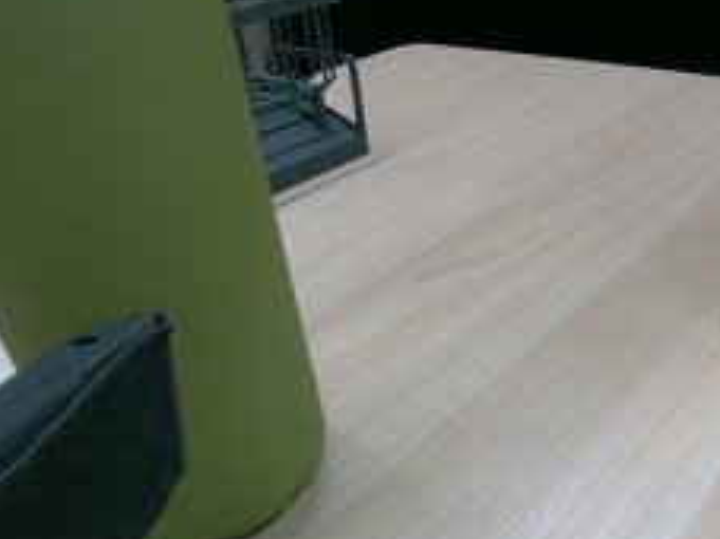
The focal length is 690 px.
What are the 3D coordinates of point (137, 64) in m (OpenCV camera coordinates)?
(-0.041, -0.038, 0.137)

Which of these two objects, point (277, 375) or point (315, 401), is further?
point (315, 401)

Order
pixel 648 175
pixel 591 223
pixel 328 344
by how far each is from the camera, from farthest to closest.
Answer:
1. pixel 648 175
2. pixel 591 223
3. pixel 328 344

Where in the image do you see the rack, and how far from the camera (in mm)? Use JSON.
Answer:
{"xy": [293, 106], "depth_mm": 464}

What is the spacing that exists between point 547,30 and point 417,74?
40.0cm

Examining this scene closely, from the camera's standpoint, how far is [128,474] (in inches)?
3.33

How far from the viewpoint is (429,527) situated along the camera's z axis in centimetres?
18.6

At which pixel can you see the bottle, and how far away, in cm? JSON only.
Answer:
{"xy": [90, 188], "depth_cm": 14.3}

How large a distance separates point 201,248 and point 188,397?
0.04 meters

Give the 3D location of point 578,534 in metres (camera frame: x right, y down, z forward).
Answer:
(0.058, 0.070, 0.174)

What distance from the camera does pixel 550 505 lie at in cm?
18.4

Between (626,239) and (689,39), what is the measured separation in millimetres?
595

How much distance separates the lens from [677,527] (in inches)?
6.68

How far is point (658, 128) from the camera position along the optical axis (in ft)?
1.41

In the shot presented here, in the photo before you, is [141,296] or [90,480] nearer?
[90,480]

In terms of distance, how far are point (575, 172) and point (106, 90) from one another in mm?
300

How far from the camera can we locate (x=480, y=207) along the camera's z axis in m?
0.36

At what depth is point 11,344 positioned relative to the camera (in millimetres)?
164

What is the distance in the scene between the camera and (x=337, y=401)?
0.24m
